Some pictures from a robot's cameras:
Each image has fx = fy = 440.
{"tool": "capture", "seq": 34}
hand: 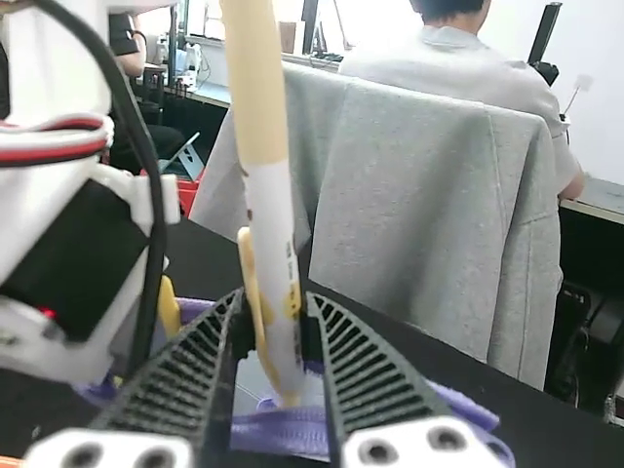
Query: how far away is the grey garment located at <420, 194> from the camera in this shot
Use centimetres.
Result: 64.2 centimeters
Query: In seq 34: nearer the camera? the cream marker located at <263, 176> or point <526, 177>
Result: The cream marker located at <263, 176>
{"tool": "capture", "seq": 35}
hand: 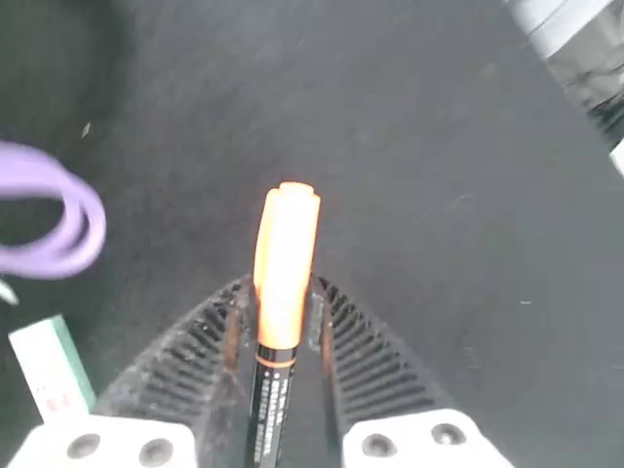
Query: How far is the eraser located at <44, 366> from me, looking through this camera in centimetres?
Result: 18.3 centimeters
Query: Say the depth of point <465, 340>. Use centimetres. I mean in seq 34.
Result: 64.5 centimeters
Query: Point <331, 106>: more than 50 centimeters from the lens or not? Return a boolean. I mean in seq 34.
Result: True
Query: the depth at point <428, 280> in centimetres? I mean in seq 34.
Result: 67.8 centimeters
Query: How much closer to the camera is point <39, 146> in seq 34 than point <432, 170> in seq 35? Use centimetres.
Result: 15.1 centimeters
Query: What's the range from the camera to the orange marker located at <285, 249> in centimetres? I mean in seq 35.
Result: 12.1 centimeters
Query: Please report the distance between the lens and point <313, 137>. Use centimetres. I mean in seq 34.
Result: 74.0 centimeters
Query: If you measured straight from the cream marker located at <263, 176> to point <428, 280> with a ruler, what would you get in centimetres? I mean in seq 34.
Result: 61.0 centimeters
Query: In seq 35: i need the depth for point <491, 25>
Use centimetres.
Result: 27.8 centimeters
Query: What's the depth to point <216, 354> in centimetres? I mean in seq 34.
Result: 10.2 centimeters
